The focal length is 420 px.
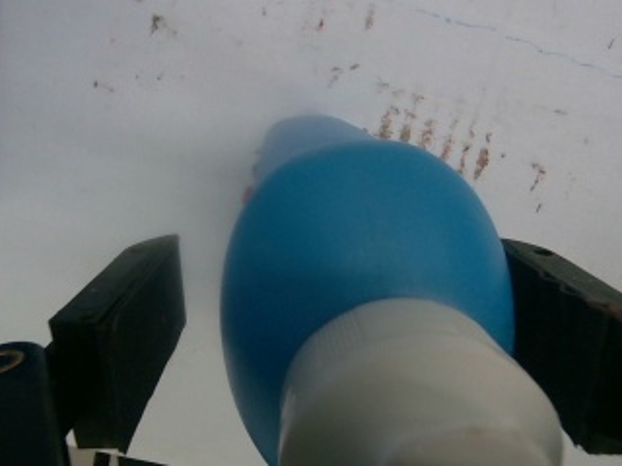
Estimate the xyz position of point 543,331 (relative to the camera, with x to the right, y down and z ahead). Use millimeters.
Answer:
(44, 18, 81)

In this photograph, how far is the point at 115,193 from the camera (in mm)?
219

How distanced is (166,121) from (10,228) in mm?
104

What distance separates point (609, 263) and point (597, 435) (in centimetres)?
22.4

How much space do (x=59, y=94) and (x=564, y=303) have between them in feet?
0.748

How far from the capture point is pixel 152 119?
21.1 centimetres

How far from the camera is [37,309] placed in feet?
0.762

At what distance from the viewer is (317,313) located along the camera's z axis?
0.052 m

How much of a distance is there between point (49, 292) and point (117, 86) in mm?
121

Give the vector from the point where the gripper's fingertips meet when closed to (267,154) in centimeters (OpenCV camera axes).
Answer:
(-2.7, -4.8, 10.0)

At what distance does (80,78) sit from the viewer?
20.3cm

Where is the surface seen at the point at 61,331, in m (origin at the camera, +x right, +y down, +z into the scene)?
(-0.039, 0.015, 0.064)

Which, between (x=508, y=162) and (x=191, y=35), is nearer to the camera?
(x=191, y=35)

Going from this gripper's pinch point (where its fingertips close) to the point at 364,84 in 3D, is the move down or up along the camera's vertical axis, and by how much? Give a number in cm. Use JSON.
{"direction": "up", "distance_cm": 8.3}

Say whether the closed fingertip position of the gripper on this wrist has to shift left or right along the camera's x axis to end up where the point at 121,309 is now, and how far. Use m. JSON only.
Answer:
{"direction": "left", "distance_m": 0.036}

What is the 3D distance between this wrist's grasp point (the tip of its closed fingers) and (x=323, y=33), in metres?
0.141

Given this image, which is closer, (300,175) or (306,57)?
(300,175)

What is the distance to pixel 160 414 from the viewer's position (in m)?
0.258

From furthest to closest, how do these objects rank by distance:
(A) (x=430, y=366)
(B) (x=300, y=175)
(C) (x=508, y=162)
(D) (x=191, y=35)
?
1. (C) (x=508, y=162)
2. (D) (x=191, y=35)
3. (B) (x=300, y=175)
4. (A) (x=430, y=366)

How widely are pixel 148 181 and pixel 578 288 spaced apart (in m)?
0.199

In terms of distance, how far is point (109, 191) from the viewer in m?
0.219

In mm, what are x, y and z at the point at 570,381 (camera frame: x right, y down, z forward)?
(45, 26, 75)

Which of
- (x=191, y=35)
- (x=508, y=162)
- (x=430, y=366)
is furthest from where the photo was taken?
(x=508, y=162)

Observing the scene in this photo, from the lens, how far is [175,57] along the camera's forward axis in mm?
204

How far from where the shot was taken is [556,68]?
22.1 centimetres

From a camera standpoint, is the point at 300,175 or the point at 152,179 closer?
the point at 300,175

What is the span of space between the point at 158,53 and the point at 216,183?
0.069m
